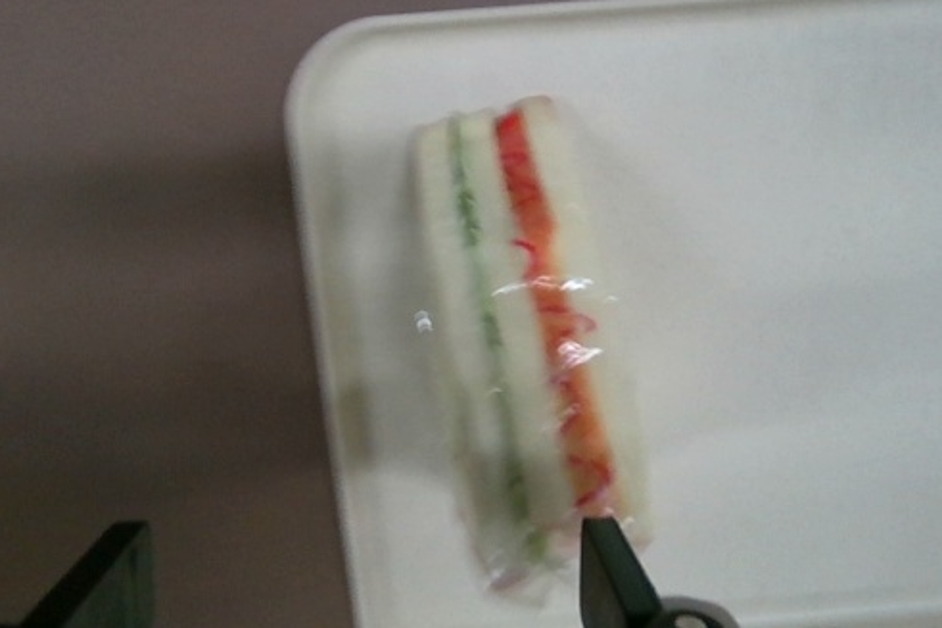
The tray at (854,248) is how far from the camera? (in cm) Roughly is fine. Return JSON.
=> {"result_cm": 28}
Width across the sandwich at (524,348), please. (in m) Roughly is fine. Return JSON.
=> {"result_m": 0.06}
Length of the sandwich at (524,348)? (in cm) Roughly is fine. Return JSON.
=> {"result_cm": 14}
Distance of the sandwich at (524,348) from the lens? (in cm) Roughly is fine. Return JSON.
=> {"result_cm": 21}
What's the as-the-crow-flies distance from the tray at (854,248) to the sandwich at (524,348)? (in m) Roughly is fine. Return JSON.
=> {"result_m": 0.15}
